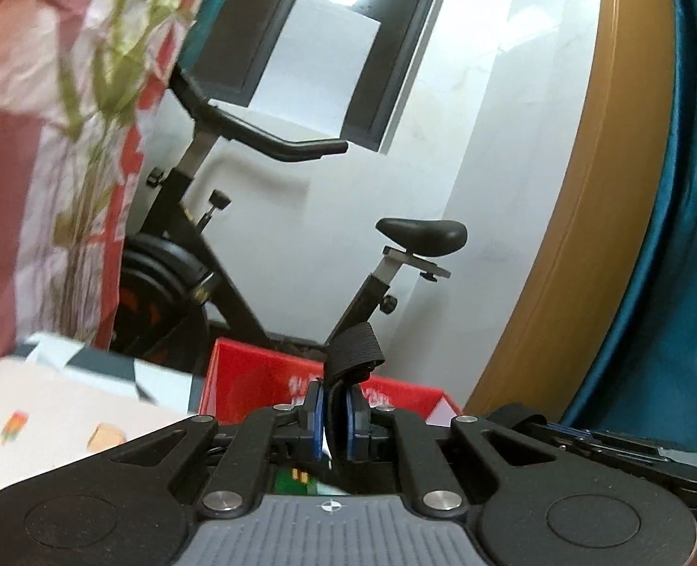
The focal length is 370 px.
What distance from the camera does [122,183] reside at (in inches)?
24.51

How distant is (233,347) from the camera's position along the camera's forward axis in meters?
0.397

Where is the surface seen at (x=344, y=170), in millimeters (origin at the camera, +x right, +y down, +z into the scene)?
(-10, -367, 1183)

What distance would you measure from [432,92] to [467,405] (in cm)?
101.1

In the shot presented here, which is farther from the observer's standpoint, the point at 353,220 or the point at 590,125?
the point at 353,220

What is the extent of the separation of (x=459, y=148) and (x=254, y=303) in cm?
90.2

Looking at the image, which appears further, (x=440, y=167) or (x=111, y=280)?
(x=440, y=167)

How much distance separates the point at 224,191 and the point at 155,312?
1.485ft

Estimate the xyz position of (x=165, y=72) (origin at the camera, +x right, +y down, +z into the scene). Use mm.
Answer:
(-363, -433, 604)

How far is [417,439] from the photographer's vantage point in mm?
85

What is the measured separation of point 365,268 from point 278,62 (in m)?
0.813

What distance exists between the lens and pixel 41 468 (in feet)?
0.783

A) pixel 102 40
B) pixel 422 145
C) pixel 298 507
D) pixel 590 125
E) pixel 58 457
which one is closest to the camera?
pixel 298 507

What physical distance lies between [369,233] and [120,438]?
1033 mm

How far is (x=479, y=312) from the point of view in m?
0.949

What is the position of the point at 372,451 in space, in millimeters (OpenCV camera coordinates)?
(7, 48, 100)

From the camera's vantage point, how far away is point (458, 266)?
111.5 centimetres

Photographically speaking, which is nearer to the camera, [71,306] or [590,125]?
[71,306]

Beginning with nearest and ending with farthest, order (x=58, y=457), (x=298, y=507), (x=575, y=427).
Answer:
(x=298, y=507)
(x=58, y=457)
(x=575, y=427)

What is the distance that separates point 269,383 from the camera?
16.42 inches

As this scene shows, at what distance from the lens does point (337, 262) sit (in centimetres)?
125.5

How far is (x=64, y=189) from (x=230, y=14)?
1111 millimetres

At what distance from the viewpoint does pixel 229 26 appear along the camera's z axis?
1.104 metres
